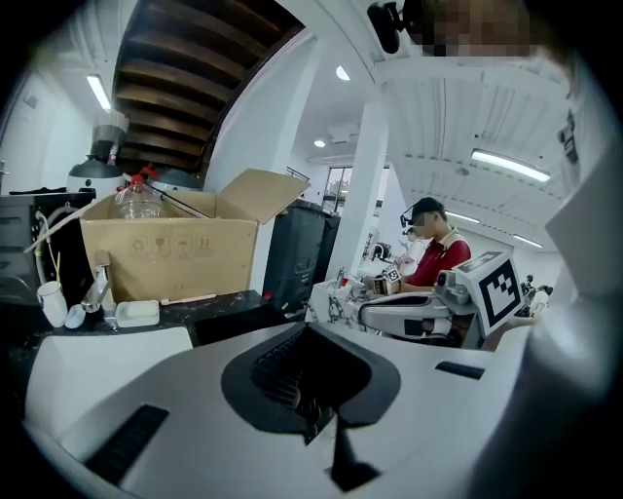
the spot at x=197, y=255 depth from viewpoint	14.5in
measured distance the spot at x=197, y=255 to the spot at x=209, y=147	79.3in
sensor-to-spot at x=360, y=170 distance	49.5in
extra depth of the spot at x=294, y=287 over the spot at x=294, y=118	19.4in
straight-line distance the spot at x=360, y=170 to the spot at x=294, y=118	31.9in
